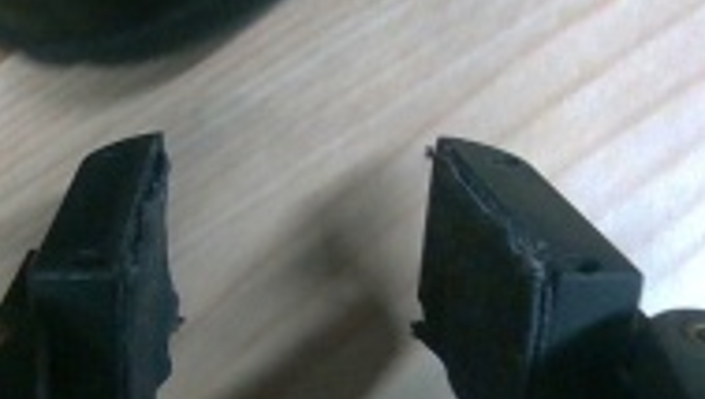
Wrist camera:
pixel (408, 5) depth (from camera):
0.13 m
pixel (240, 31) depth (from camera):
0.13 m
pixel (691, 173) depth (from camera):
0.13 m
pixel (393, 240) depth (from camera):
0.12 m
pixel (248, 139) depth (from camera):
0.13 m
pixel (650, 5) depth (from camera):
0.14 m
